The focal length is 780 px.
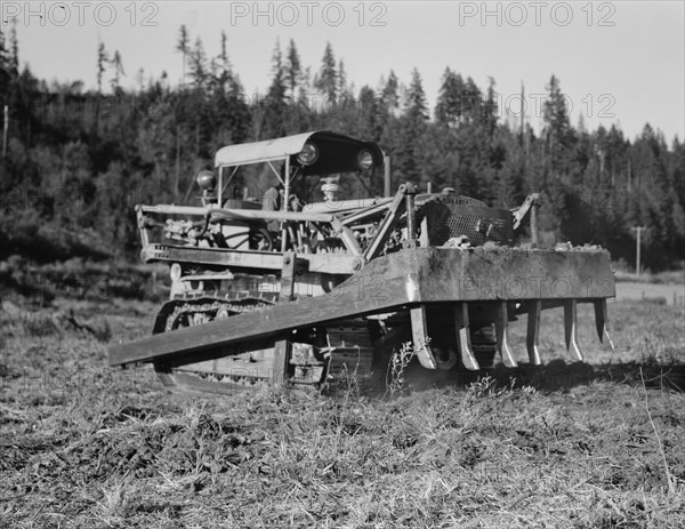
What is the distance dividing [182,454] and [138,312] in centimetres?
1527

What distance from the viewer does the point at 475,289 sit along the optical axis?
5934 millimetres

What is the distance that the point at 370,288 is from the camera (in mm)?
6047

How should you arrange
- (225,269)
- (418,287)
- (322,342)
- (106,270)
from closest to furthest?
(418,287) → (322,342) → (225,269) → (106,270)

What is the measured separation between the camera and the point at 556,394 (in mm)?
6832

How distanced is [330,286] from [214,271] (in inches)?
67.9

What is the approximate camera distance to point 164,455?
15.9ft

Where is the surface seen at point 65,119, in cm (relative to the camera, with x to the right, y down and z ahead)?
(-1901, -996, 5344)

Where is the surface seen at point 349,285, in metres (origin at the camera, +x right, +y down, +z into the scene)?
(0.06, 0.16, 6.22)

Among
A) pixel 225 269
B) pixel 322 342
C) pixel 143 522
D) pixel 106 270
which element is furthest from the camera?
pixel 106 270

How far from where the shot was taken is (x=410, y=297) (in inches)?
225

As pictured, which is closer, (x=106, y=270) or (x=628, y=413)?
(x=628, y=413)

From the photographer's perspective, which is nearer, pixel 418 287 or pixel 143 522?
pixel 143 522

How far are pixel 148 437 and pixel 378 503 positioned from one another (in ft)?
6.49

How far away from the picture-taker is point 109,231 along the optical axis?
37.4 metres

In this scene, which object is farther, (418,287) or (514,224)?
(514,224)

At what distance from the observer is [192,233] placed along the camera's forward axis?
28.2ft

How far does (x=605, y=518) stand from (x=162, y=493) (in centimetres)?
232

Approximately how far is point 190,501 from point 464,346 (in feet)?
8.65

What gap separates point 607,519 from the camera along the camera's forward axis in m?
3.60

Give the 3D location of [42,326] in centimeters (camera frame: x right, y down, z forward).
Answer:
(-512, 105, 1330)

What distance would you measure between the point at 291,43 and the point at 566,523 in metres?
77.7

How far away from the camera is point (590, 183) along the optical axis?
55500mm
